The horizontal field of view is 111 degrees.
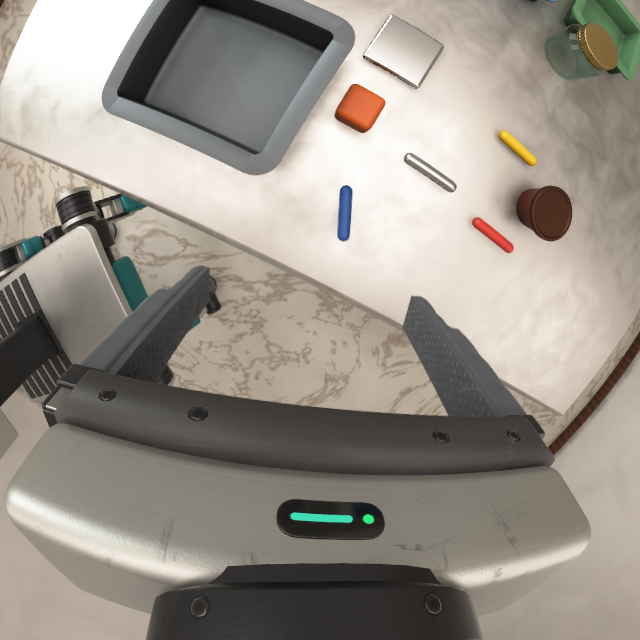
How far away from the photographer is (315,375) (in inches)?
59.03

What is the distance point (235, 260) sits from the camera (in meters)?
1.259

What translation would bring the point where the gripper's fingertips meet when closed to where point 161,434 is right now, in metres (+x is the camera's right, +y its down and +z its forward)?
(-0.027, 0.038, -0.146)

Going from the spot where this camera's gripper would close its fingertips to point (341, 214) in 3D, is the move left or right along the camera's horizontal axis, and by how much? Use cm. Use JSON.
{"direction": "right", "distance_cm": 3.6}

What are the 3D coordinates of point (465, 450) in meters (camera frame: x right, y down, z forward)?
(0.035, 0.032, 0.071)

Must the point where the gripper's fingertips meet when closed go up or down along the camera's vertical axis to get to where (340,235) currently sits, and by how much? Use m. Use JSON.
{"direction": "up", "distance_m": 0.102}

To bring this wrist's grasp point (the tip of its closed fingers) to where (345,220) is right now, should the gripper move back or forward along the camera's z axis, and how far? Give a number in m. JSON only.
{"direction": "forward", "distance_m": 0.224}

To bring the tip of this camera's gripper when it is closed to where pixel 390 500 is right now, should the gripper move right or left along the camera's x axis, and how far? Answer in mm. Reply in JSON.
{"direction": "right", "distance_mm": 20}

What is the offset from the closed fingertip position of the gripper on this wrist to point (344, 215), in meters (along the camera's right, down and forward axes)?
(0.040, -0.127, 0.222)

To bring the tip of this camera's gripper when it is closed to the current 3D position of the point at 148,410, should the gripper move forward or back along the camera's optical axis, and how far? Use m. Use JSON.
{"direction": "back", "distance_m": 0.141}

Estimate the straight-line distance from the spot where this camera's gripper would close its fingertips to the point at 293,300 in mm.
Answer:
1137

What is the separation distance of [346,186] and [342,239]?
0.074 metres

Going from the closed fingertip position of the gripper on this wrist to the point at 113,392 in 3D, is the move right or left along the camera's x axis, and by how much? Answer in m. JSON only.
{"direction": "left", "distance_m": 0.044}

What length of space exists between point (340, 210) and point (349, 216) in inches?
0.58

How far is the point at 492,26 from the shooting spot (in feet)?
1.016

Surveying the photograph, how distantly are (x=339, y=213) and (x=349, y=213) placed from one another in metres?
0.014

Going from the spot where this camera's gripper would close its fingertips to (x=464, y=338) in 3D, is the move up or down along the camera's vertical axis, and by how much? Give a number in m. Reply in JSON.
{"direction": "down", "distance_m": 0.024}

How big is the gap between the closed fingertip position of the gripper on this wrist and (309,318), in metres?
1.168

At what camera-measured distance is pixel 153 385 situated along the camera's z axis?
75 millimetres

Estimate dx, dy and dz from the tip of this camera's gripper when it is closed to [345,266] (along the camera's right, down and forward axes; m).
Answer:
(0.044, -0.064, 0.271)
